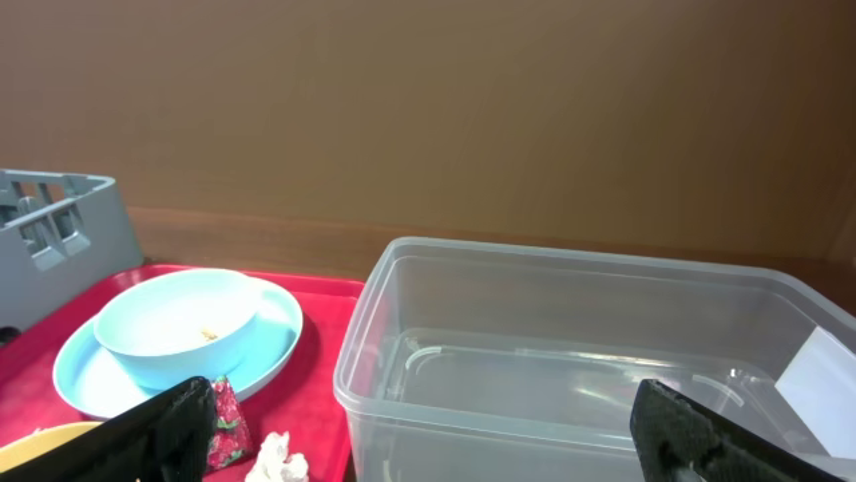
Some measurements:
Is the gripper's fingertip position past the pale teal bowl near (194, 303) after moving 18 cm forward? No.
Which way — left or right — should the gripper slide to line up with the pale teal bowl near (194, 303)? Left.
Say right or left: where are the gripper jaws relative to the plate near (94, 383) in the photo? Right.
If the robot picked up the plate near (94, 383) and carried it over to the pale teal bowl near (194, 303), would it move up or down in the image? Up.
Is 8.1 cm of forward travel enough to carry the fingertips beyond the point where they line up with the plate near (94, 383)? No.
